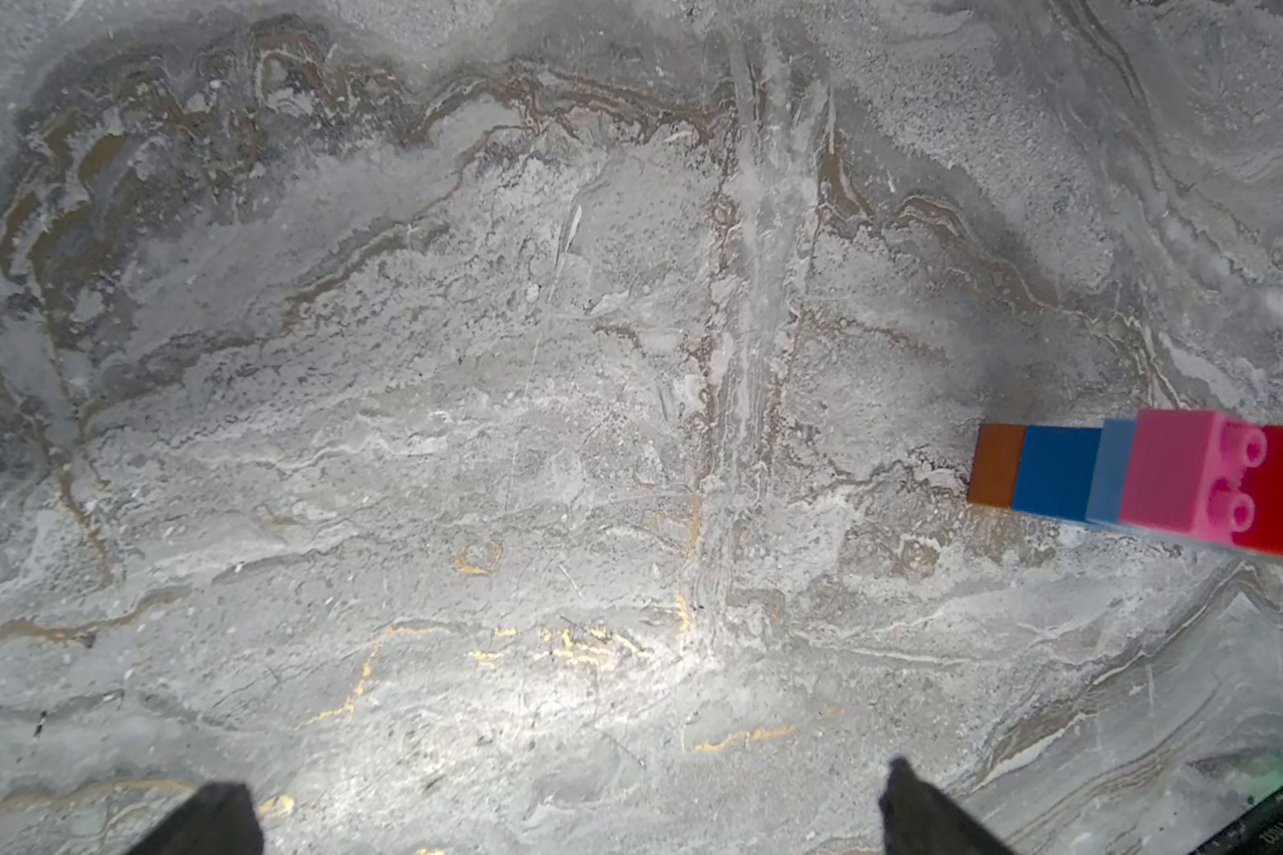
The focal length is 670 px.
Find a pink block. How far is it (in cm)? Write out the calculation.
Pixel: (1196, 448)
Endpoints: (1181, 535), (1206, 411)
Size in the image = sqrt((1206 - 1181)**2 + (535 - 411)**2) = 126 px
Actual size ~ 3.3 cm
Depth = focal length * actual size / size in the image = 670 * 3.3 / 126 = 17.5 cm
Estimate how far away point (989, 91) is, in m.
0.268
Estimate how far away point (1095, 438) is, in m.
0.232
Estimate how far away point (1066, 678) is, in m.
0.301
